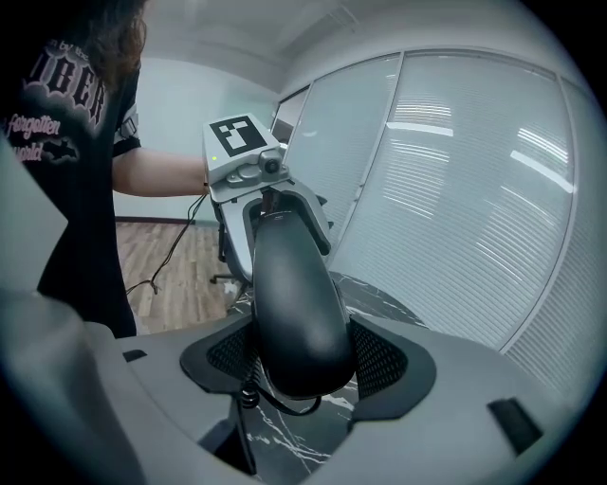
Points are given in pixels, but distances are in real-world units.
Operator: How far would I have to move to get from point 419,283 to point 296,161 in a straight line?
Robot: roughly 1433 mm
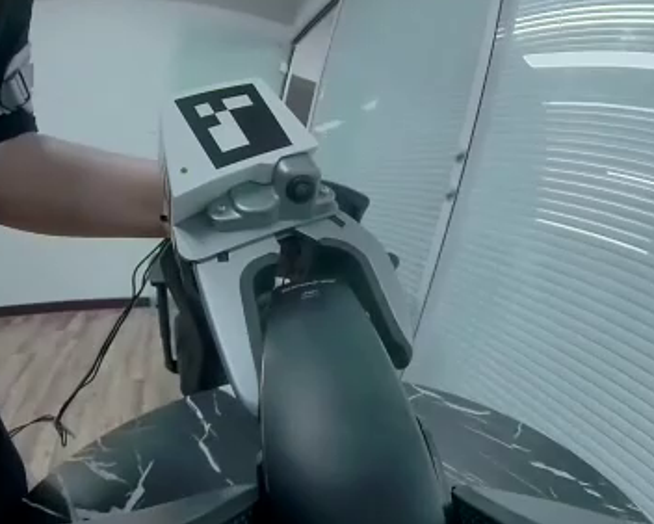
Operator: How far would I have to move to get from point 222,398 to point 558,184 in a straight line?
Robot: roughly 675 mm
